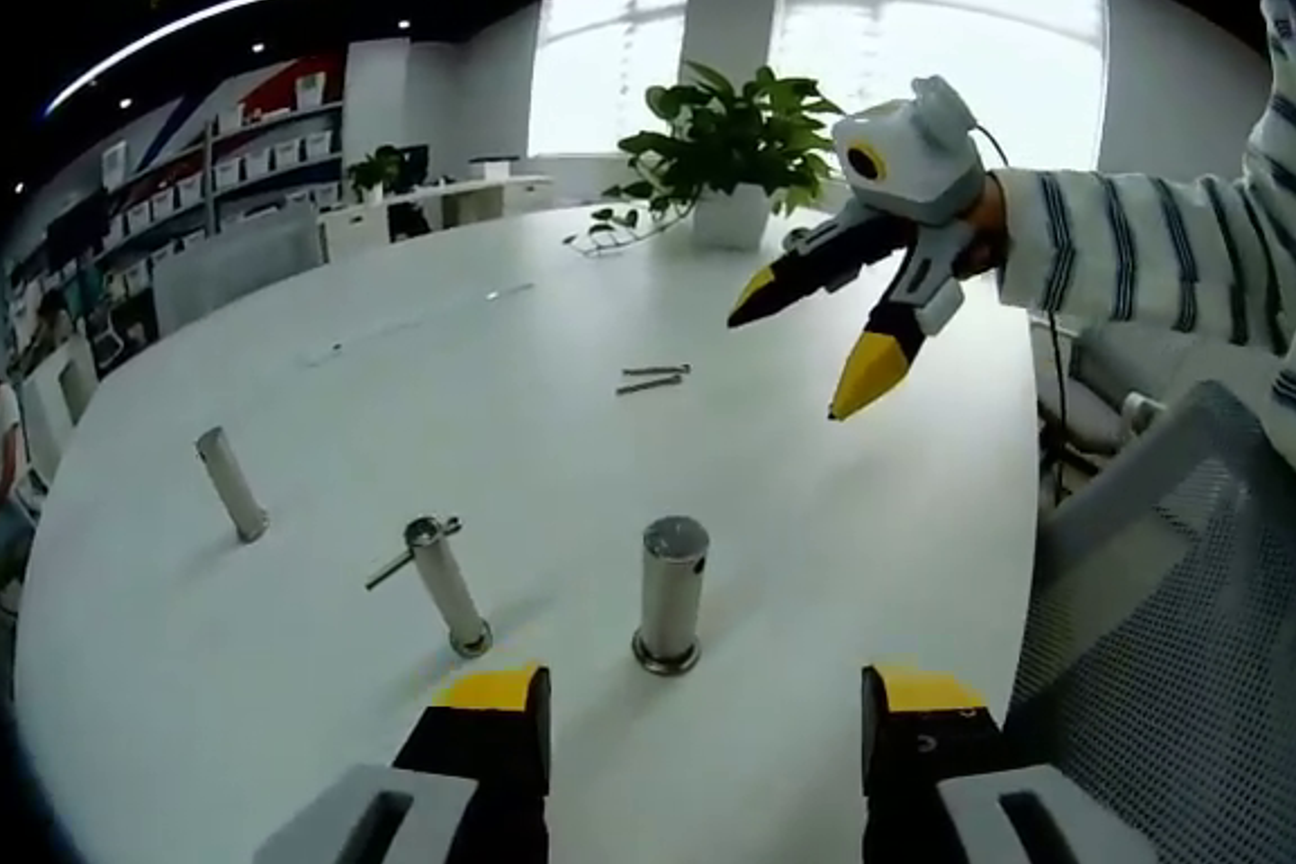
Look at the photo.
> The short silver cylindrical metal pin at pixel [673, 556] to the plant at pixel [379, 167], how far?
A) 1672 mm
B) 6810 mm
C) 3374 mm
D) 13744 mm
C
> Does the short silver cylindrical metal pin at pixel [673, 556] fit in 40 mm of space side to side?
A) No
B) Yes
B
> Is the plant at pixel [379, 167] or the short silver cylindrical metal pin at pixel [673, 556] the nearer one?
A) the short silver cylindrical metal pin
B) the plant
A
